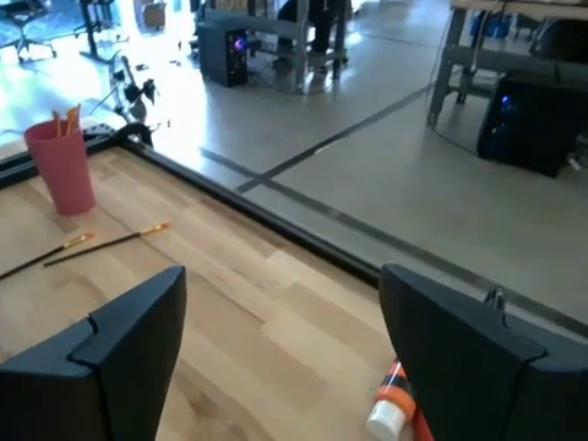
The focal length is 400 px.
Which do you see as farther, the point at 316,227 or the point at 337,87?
the point at 337,87

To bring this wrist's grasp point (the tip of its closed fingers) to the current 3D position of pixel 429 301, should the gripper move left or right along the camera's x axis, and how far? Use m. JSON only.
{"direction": "right", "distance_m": 0.028}

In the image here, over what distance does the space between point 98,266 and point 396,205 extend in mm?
1840

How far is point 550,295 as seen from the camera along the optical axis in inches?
65.96

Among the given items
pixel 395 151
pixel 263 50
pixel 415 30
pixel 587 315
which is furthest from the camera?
pixel 415 30

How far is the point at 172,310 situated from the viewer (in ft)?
0.294

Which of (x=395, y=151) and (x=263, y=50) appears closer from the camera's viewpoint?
(x=395, y=151)

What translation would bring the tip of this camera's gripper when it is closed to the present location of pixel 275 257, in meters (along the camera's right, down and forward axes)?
(-0.026, 0.032, 0.420)

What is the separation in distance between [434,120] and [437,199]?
3.258ft

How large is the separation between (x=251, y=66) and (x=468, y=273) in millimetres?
2732

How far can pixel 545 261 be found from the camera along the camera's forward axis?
6.054 ft

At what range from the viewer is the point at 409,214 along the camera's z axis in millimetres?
2088

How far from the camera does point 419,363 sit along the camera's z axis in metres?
0.091

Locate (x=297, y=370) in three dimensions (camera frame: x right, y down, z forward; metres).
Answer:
(0.002, 0.149, 0.398)

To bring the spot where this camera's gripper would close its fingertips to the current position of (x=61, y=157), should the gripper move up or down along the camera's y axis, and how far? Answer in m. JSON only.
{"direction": "up", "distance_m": 0.105}

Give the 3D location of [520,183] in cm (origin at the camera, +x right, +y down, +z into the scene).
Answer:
(126.7, -21.1, 236.5)

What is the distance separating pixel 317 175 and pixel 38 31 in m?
3.912

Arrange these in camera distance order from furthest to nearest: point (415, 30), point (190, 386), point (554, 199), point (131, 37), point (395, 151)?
point (415, 30)
point (131, 37)
point (395, 151)
point (554, 199)
point (190, 386)

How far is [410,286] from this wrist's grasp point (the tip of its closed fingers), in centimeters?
3.1

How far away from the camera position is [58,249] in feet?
1.699

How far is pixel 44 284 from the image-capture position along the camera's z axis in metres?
0.466

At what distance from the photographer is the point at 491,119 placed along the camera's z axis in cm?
247.2

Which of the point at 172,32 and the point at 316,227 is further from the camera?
the point at 172,32

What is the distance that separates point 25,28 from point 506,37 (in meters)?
4.580

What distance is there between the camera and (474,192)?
226.8 cm

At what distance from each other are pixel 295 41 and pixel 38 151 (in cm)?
298.9

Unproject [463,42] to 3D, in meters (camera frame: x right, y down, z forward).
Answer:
(1.105, -1.169, 2.703)
